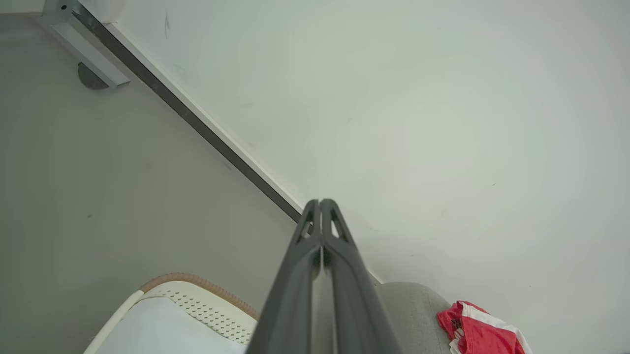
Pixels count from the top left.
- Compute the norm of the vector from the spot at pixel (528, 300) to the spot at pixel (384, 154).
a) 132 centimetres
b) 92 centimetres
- b
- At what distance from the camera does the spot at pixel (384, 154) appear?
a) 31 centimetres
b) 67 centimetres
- b
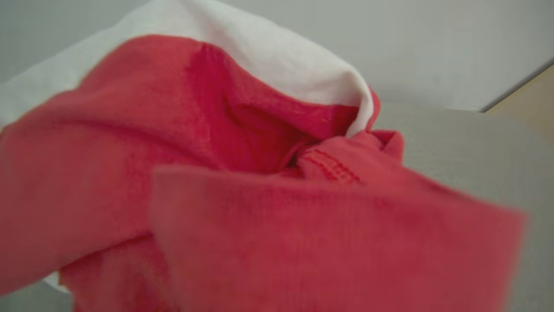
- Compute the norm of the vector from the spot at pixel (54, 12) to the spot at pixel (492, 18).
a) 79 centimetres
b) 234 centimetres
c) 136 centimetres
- a
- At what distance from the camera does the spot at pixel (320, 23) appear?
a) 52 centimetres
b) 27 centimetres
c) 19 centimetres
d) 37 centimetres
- d
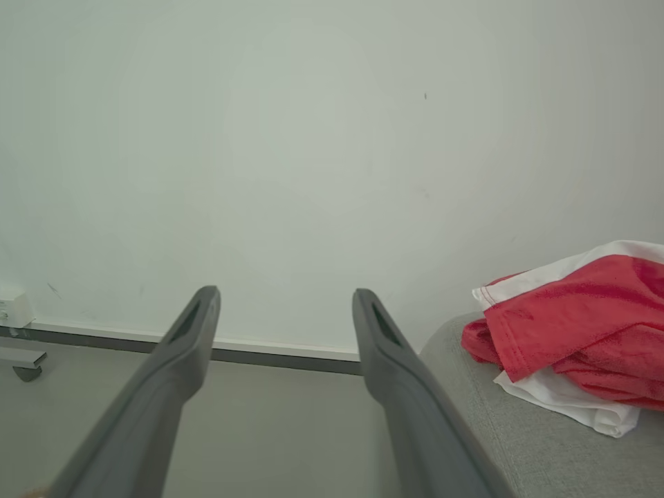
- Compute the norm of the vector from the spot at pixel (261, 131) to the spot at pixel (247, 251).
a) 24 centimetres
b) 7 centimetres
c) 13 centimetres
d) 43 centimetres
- a
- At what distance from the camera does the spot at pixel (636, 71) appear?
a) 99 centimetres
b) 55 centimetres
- b
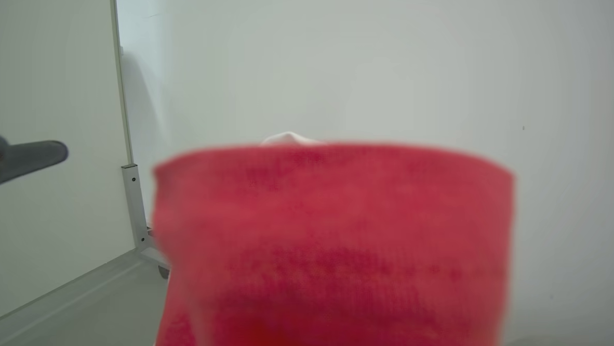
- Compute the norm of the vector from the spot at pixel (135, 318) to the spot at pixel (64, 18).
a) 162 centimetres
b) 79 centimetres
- b
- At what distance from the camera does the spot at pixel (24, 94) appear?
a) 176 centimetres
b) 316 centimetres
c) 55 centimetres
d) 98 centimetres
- c
